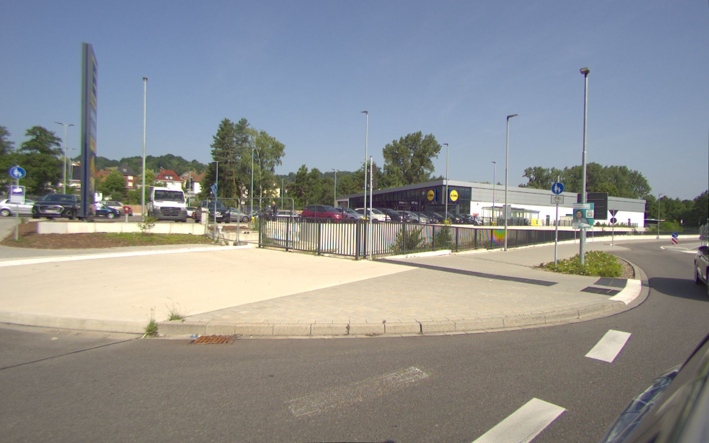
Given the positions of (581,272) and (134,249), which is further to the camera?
(134,249)

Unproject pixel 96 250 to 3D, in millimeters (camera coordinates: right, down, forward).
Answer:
(-8637, 1106, 12496)

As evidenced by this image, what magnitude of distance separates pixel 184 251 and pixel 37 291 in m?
6.37

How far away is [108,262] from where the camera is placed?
1003 centimetres

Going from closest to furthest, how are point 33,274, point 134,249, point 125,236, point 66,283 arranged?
point 66,283 < point 33,274 < point 134,249 < point 125,236

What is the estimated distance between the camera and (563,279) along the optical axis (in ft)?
30.1

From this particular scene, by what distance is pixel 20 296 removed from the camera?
6106mm

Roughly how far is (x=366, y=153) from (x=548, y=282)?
19.6 meters

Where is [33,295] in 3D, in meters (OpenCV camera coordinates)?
(-5.36, 1.28, 6.21)

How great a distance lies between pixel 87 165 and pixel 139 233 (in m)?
3.88

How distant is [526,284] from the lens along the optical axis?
323 inches

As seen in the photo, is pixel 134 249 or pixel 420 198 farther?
pixel 420 198

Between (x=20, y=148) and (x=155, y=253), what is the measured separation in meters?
89.9

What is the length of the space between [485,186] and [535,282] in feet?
191

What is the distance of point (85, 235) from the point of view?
15.6m

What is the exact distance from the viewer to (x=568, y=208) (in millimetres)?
75766

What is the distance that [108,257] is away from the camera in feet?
35.8

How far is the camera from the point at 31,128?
7621cm

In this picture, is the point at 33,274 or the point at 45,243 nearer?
the point at 33,274

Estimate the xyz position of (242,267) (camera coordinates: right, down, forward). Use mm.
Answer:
(-2837, 1285, 9656)

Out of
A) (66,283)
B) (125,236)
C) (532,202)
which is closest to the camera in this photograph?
(66,283)

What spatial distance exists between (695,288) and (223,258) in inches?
485

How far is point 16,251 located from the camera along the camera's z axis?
11.6 m
